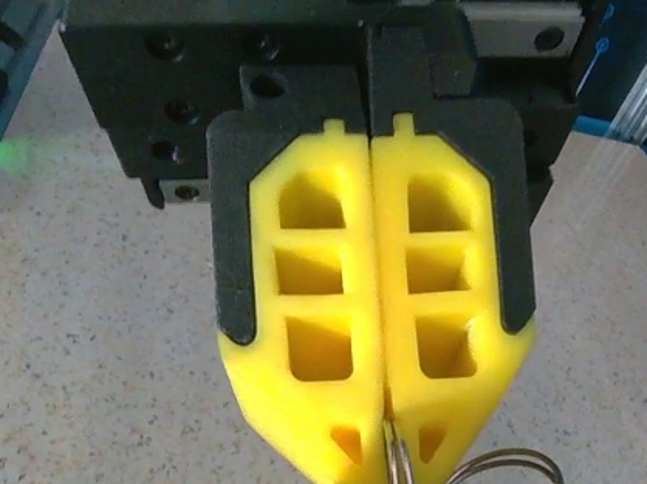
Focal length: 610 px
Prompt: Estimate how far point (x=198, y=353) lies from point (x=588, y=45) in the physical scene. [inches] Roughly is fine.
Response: Roughly 10 in in a straight line.

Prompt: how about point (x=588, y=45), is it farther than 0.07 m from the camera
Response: yes

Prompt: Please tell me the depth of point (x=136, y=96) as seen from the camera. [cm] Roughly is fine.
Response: Around 12 cm.

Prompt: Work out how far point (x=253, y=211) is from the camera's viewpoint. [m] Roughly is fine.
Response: It's 0.10 m away.

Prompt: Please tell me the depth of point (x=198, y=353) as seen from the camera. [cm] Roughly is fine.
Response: It's 33 cm away.

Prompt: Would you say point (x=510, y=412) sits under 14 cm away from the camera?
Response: no

